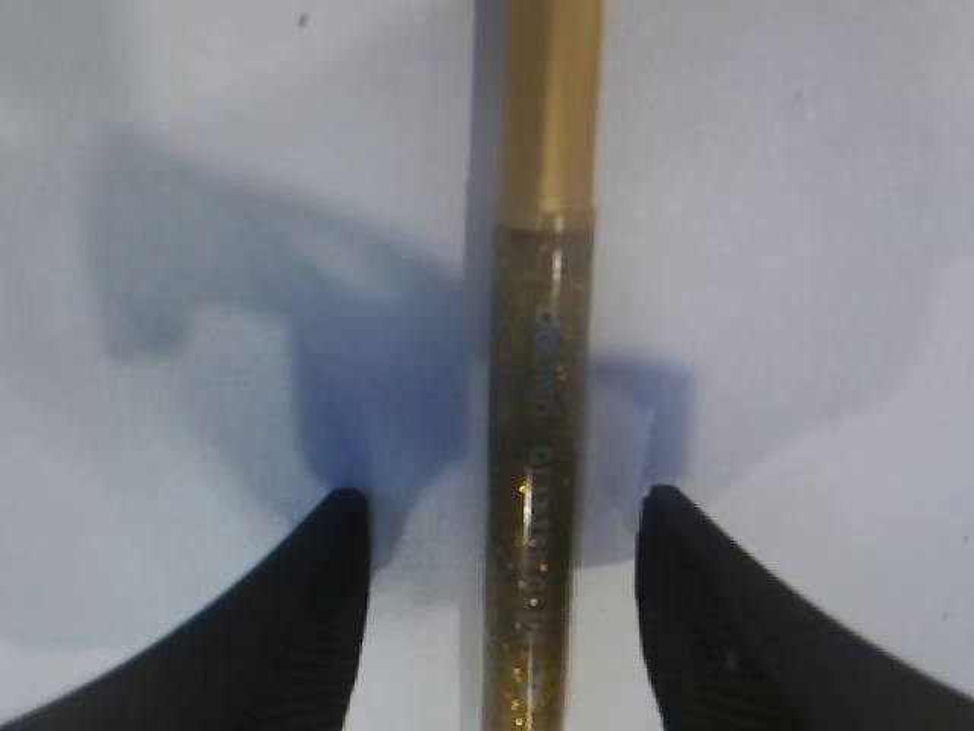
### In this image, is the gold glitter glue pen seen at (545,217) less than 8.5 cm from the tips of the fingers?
yep

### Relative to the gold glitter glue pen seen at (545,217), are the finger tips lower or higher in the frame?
lower

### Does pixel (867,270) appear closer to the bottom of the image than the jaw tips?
nope

